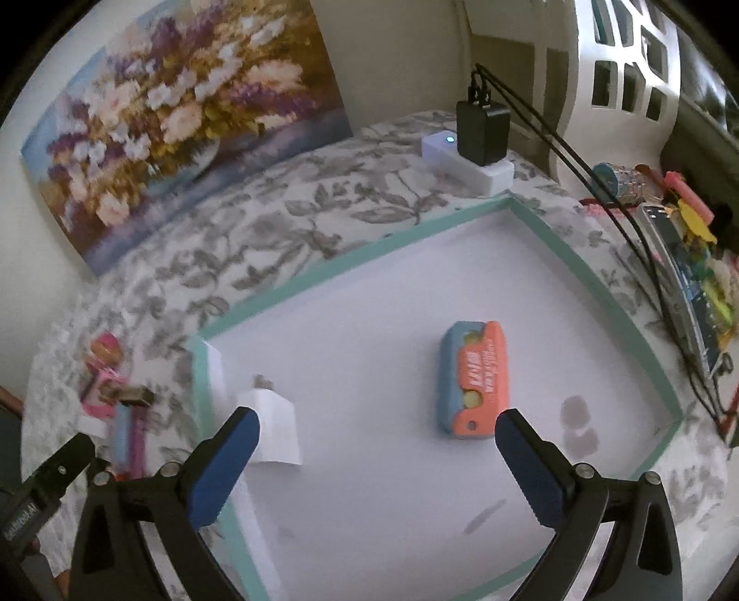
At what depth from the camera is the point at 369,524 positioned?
141mm

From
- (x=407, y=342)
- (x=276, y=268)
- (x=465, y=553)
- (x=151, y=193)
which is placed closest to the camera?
(x=465, y=553)

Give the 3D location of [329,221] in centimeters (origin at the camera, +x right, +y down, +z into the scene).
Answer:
(-4.7, -11.0, 28.2)

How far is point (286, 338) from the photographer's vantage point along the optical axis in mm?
215

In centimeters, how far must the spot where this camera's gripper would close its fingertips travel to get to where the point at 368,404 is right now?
5.2

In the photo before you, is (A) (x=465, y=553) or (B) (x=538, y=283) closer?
(A) (x=465, y=553)

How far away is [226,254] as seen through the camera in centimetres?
29.1

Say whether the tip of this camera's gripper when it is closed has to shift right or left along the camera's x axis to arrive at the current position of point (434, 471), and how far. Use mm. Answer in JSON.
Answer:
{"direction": "right", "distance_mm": 35}

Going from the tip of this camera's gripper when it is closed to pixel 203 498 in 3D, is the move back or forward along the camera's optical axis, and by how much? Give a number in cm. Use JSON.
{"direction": "back", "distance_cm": 7.0}

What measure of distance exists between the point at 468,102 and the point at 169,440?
422 mm

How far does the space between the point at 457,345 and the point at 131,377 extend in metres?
0.337

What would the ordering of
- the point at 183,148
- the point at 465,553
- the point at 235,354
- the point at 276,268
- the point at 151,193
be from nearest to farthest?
1. the point at 465,553
2. the point at 235,354
3. the point at 276,268
4. the point at 183,148
5. the point at 151,193

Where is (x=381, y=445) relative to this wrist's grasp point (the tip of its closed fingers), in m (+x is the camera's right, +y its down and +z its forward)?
(0.003, 0.037, 0.035)

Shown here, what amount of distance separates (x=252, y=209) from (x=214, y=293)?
13.7cm

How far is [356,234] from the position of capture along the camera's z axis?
264mm

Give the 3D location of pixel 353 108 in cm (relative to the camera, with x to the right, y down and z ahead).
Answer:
(-3.8, -38.9, 40.0)

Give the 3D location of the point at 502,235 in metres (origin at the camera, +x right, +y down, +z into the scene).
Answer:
(0.114, -0.080, 0.225)

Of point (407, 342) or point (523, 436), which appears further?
point (407, 342)

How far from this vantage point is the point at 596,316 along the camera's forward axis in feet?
0.580

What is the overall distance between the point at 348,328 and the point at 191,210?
393 millimetres

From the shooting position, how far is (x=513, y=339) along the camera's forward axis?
18.2 centimetres

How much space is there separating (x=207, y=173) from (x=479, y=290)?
0.445m

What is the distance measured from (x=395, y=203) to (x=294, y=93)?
267 millimetres

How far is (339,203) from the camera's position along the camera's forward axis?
0.295 metres

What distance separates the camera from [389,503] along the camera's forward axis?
145mm

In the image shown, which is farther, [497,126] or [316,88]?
[316,88]

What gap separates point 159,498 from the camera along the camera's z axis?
4.8 centimetres
